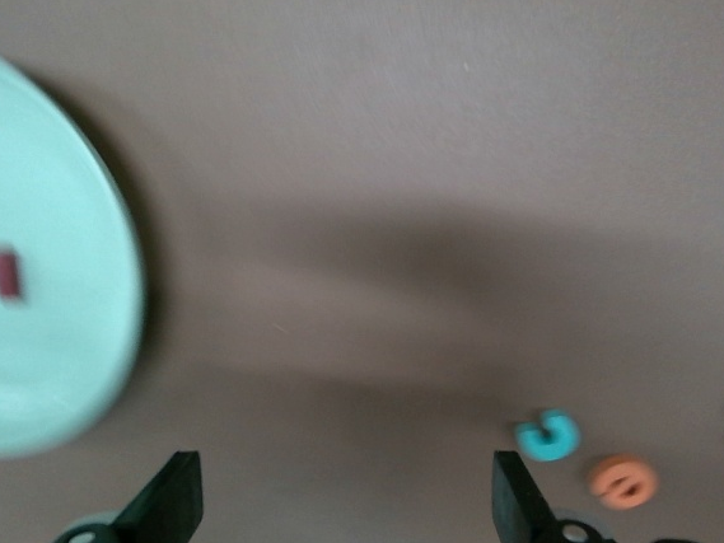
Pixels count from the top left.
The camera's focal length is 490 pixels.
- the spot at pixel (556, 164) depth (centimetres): 21
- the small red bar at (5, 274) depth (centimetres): 25
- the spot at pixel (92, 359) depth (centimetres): 25
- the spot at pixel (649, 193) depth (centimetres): 21
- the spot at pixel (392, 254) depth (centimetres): 23
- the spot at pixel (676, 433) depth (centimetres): 23
